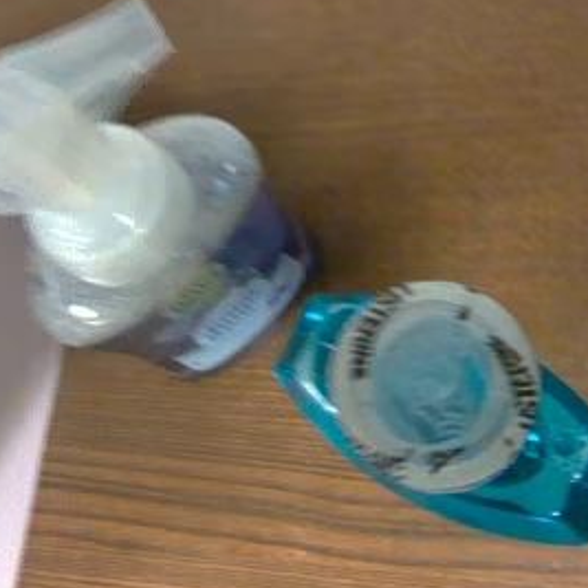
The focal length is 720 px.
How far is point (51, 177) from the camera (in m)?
0.16
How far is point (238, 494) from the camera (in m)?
0.28
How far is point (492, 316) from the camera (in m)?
0.11
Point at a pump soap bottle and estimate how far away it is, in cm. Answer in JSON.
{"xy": [170, 258], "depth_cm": 19.9}
